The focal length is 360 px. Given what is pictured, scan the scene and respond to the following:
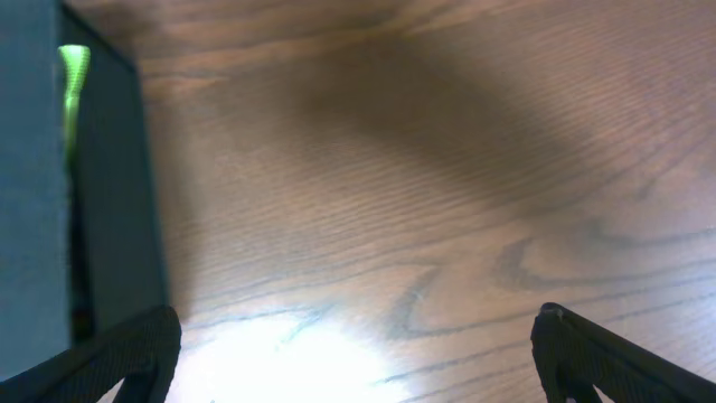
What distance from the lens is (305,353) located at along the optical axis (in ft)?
0.850

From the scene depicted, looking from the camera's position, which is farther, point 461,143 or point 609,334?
point 461,143

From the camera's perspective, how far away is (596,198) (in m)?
0.291

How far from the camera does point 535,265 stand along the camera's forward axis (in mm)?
281

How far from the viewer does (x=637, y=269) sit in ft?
0.949

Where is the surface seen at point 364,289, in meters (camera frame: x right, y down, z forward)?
(0.007, 0.066, 0.267)

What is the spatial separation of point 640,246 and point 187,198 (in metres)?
0.355

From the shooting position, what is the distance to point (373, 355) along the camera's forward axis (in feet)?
0.865

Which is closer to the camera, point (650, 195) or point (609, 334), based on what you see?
point (609, 334)

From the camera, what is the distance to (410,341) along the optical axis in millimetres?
267

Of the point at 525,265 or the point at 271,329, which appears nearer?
the point at 271,329

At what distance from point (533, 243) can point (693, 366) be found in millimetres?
163

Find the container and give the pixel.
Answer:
(106, 213)

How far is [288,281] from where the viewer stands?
0.860 ft

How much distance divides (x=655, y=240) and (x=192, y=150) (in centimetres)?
37.0

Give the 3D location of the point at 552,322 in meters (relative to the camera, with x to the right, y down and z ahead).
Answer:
(0.048, 0.030, 0.088)

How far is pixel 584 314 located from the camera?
0.282 meters

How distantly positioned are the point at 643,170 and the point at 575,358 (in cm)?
29.5
